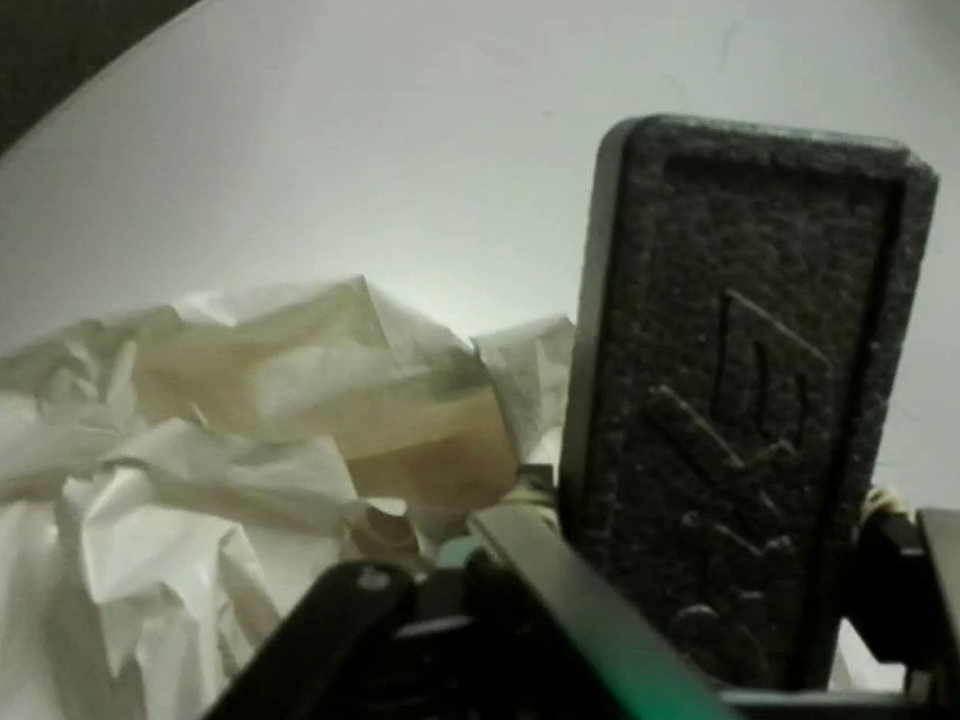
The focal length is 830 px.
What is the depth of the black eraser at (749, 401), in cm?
12.9
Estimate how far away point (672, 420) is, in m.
0.127
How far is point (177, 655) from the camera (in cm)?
19.5
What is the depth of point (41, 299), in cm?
27.4
